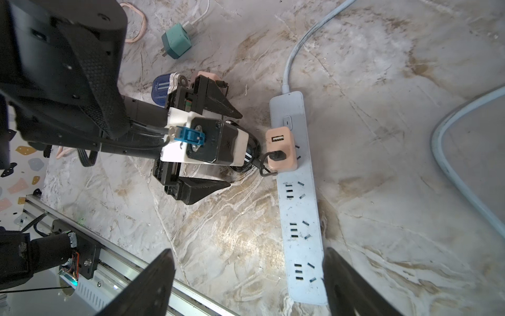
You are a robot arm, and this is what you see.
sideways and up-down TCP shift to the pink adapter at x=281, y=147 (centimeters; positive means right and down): +3.1, -1.7
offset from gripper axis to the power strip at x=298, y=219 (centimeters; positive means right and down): +5.6, +6.4
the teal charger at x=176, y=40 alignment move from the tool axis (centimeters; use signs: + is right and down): -13.6, -12.1
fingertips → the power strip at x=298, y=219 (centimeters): 12.5
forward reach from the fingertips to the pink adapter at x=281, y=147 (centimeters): 9.9
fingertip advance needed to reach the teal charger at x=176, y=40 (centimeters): 31.7
